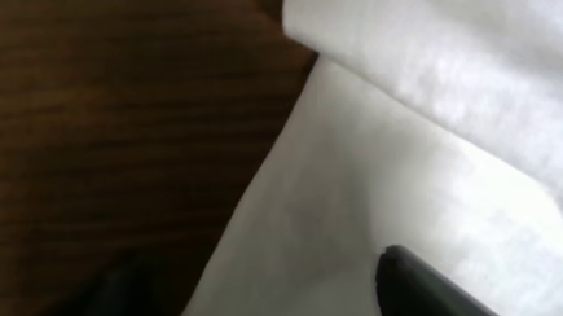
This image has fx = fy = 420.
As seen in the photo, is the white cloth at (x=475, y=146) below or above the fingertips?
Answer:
Above
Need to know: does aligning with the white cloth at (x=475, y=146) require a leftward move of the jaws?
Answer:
No
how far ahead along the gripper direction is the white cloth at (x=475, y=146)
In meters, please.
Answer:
Approximately 0.03 m
